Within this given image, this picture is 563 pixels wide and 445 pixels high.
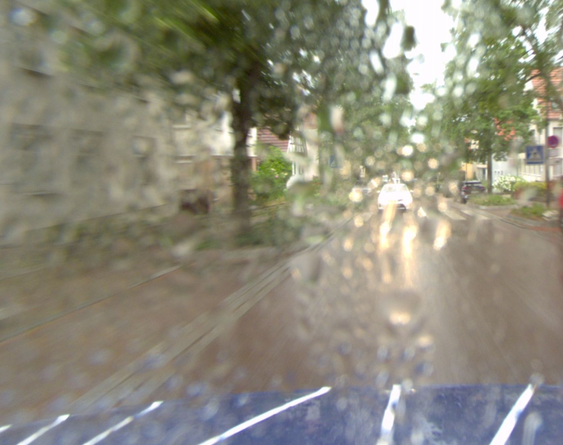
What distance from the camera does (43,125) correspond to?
408 inches

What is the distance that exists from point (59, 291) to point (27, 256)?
202cm

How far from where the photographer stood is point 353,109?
39310mm

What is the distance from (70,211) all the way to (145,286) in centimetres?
461

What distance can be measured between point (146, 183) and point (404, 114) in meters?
34.0

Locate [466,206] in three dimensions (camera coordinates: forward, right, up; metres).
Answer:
(23.00, 11.56, 0.89)

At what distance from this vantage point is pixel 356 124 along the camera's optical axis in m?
38.3

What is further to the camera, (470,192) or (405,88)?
(470,192)

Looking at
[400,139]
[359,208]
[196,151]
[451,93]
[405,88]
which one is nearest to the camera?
[405,88]

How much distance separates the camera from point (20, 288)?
8.16 metres

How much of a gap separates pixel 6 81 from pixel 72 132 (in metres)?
1.80

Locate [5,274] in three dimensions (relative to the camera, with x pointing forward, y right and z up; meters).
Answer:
(9.28, -4.74, -0.88)

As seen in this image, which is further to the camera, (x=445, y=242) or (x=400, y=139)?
(x=400, y=139)

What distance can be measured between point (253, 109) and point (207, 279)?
13.6ft

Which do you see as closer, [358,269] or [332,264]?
[358,269]

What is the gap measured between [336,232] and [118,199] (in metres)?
6.22

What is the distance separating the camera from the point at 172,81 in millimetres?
6908

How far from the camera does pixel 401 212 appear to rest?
1903 cm

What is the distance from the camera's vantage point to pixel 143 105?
46.1ft

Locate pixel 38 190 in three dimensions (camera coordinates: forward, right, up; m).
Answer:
(10.81, -5.03, 0.78)

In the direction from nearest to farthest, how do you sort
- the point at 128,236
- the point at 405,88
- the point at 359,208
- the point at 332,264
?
the point at 332,264 → the point at 405,88 → the point at 128,236 → the point at 359,208

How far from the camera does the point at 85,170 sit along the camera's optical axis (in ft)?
40.6

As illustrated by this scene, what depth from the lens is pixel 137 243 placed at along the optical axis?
37.9ft
